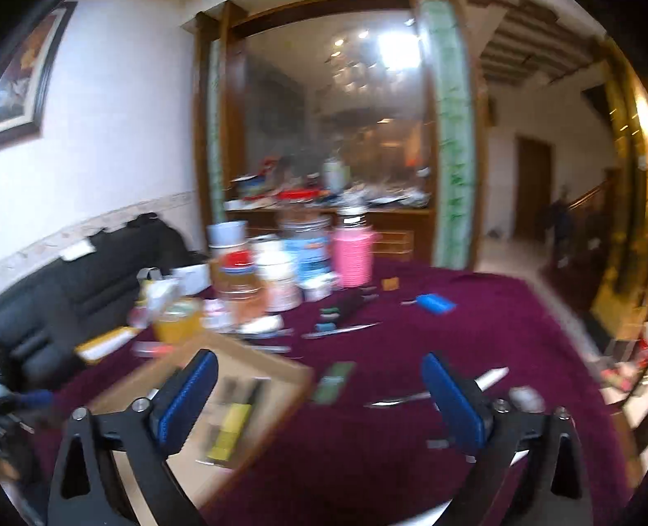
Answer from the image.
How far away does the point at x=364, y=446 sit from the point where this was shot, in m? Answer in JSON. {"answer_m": 0.215}
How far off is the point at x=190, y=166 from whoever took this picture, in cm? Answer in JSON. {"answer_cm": 172.1}
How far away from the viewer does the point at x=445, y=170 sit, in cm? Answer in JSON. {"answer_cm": 119.9}
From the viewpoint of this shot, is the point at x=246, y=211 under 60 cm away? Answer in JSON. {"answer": false}
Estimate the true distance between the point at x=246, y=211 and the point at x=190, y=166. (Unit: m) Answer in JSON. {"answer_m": 0.803}
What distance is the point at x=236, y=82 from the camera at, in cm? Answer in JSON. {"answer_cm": 134.4}
